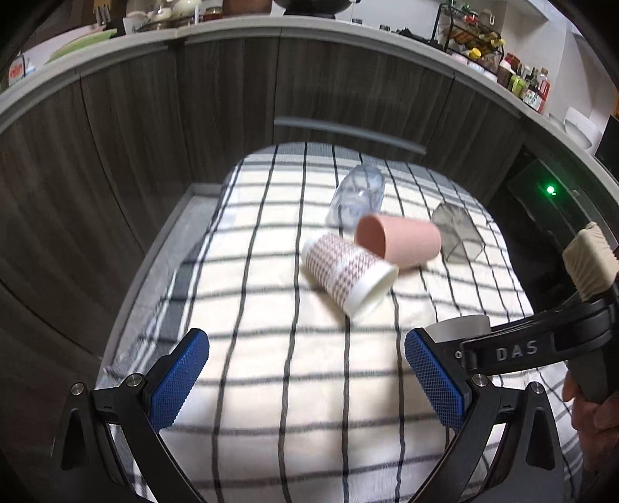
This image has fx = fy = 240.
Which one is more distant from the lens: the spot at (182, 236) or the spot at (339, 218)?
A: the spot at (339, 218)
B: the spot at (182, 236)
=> B
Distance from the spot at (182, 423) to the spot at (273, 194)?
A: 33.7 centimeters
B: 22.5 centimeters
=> A
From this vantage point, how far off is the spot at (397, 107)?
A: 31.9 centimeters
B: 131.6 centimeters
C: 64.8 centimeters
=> C
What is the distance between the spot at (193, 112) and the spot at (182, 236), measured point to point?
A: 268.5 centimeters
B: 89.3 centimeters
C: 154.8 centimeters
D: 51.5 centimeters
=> D
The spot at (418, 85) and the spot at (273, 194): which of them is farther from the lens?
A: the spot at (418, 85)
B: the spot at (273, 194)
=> A
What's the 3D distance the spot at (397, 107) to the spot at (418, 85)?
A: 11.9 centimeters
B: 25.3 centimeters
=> A
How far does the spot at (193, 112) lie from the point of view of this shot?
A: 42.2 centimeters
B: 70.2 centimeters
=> B
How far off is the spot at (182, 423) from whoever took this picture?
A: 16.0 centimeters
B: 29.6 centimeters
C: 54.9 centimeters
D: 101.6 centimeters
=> A
